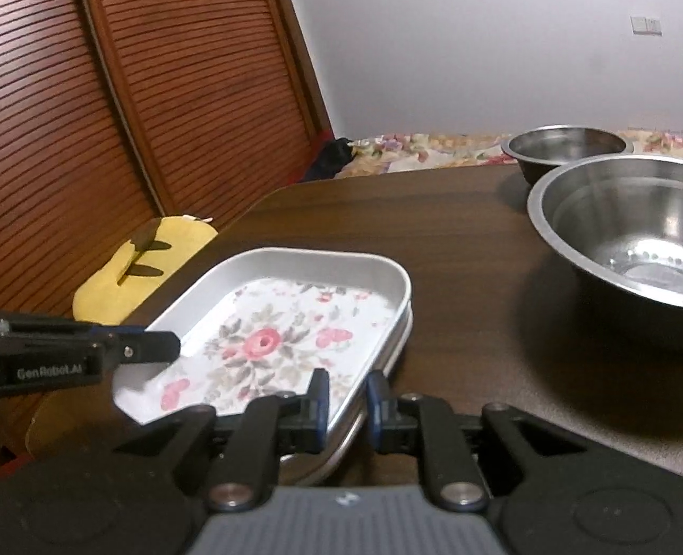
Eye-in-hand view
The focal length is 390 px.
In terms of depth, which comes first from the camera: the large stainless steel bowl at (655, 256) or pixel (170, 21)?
the large stainless steel bowl at (655, 256)
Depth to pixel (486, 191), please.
35.9 cm.
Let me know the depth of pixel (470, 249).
About 28.2 cm.
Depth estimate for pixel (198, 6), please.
87.3 cm from the camera.
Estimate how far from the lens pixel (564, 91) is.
That's 162.2 cm.
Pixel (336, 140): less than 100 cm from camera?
no
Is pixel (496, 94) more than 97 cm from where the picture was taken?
yes
